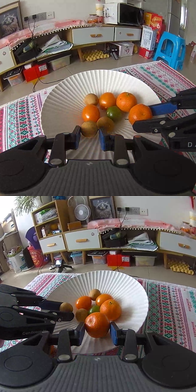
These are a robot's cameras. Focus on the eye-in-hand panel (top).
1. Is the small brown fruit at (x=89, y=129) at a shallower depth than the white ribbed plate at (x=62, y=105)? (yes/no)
yes
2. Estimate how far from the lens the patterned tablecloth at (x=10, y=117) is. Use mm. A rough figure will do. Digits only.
197
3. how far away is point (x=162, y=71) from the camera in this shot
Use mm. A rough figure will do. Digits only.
378
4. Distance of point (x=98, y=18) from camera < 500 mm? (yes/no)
no
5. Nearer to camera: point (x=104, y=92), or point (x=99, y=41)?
point (x=104, y=92)
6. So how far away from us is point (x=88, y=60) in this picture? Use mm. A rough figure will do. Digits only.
1148
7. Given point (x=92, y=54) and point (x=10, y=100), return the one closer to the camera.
point (x=10, y=100)
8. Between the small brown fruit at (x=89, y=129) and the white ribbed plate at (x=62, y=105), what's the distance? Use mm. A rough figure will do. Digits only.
81
